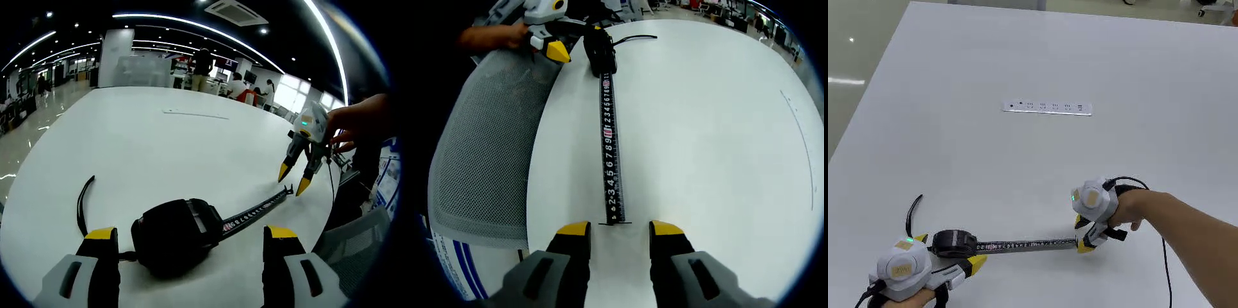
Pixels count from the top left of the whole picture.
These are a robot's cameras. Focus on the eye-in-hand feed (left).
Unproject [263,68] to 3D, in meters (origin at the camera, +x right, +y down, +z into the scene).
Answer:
(3.351, -4.774, 5.096)

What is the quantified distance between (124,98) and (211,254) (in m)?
0.67

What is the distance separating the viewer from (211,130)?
413 mm

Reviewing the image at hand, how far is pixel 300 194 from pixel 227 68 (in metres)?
6.31

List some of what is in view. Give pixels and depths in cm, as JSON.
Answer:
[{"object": "black case", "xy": [173, 233], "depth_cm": 8.8}]

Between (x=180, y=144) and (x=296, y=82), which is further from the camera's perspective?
(x=296, y=82)

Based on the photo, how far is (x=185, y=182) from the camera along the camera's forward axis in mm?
229

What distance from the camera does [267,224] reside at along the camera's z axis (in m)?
0.19

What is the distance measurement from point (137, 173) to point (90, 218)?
11.4cm

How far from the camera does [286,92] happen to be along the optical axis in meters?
4.55

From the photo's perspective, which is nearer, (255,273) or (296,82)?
(255,273)

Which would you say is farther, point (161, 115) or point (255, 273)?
point (161, 115)

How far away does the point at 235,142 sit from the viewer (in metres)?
0.38

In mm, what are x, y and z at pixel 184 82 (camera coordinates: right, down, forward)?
(-333, -1972, 2913)

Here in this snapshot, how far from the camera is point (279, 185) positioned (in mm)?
277

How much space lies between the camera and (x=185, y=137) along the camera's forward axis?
0.34 metres

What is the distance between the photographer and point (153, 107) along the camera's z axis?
1.529 ft

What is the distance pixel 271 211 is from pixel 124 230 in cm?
24.2
